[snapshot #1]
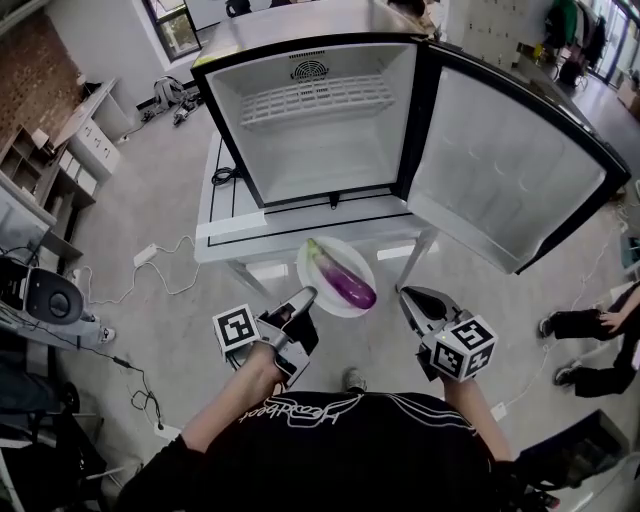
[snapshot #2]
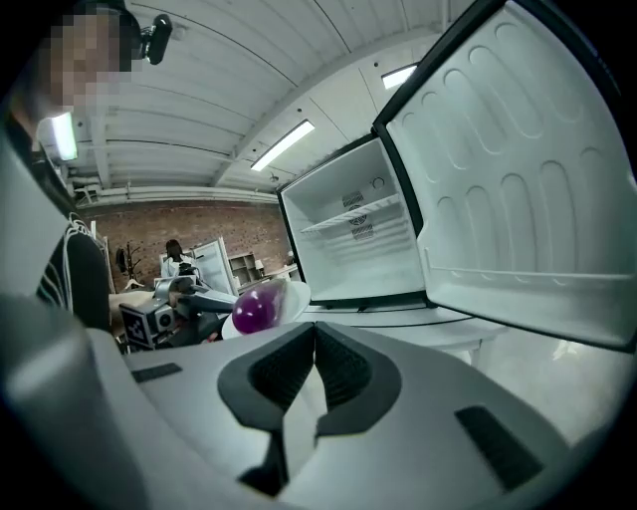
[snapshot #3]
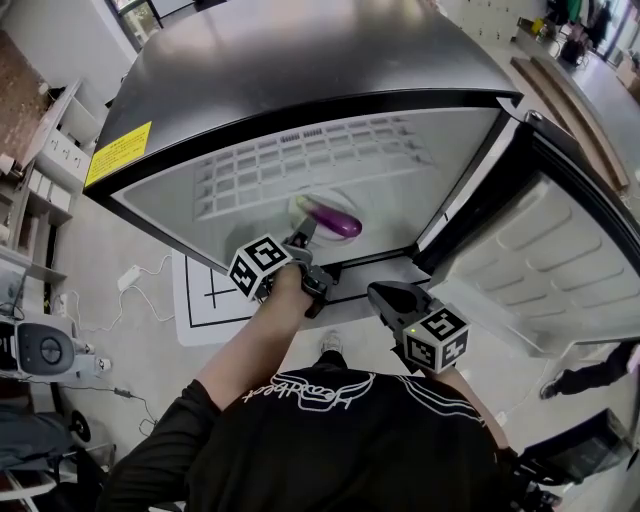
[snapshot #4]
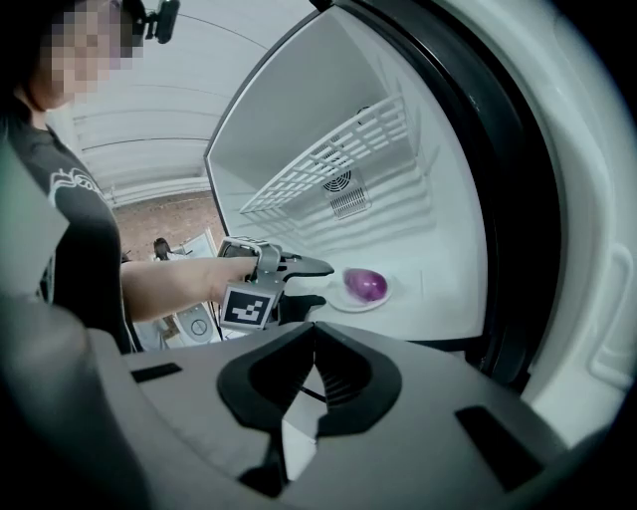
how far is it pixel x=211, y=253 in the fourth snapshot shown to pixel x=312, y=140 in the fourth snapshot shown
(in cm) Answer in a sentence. The direct distance between pixel x=211, y=253 in the fourth snapshot shown and pixel x=312, y=140 in the fourth snapshot shown works out to 173.0 centimeters.
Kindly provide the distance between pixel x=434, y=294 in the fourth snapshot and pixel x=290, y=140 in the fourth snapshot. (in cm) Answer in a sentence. The distance of pixel x=434, y=294 in the fourth snapshot from pixel x=290, y=140 in the fourth snapshot is about 42.3 centimeters.
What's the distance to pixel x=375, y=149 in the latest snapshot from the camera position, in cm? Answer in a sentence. By my estimate, pixel x=375, y=149 in the latest snapshot is 23.4 centimeters from the camera.
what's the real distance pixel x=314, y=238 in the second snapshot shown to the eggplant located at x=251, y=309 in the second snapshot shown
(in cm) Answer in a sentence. Measured in 3D, the distance from pixel x=314, y=238 in the second snapshot shown to the eggplant located at x=251, y=309 in the second snapshot shown is 50.1 centimeters.
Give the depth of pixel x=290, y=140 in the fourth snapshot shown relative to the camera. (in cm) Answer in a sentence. Seen from the camera, pixel x=290, y=140 in the fourth snapshot shown lies at a depth of 31.5 centimeters.
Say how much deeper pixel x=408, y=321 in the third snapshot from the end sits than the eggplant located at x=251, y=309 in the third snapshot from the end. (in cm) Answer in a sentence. The distance from the camera to pixel x=408, y=321 in the third snapshot from the end exceeds that to the eggplant located at x=251, y=309 in the third snapshot from the end by 18.1 centimeters.
